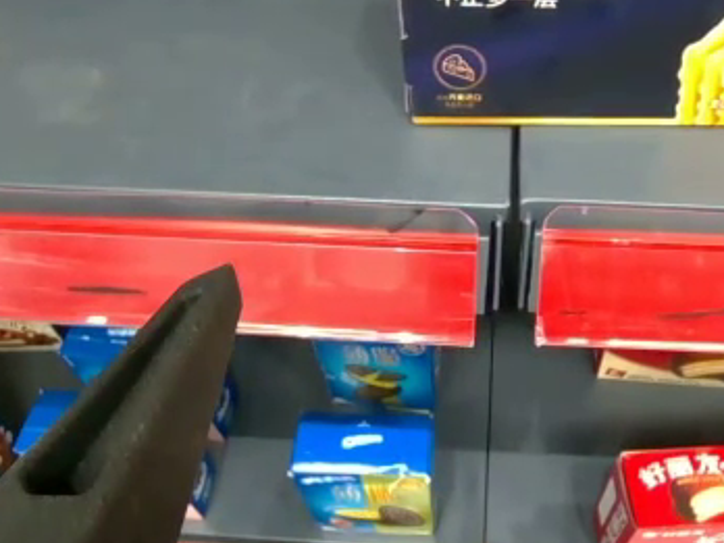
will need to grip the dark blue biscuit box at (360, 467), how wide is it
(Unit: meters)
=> 0.099
